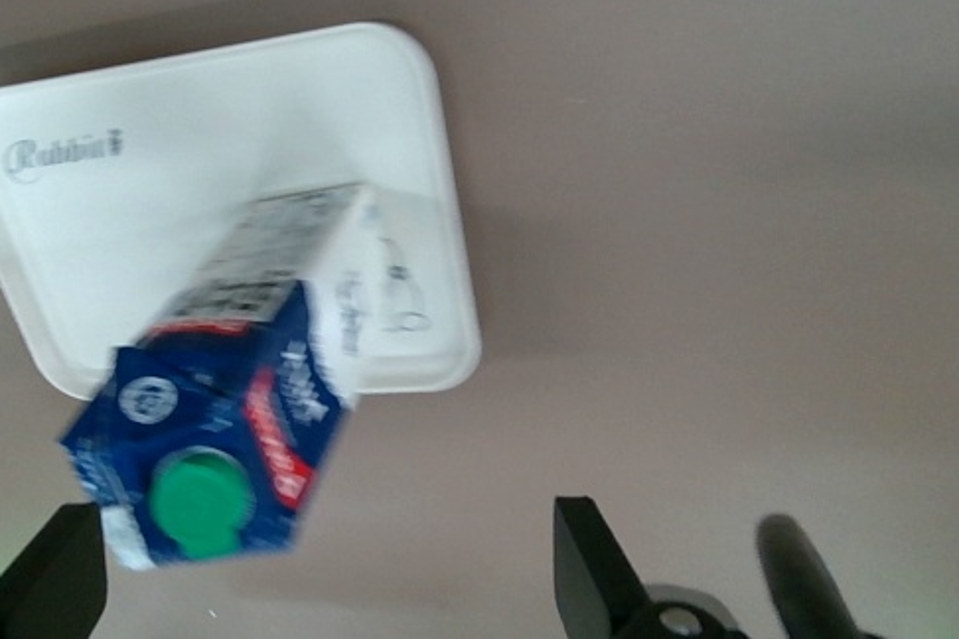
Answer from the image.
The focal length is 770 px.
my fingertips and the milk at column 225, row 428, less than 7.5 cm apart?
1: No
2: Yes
1
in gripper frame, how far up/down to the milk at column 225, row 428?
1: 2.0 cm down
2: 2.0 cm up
1
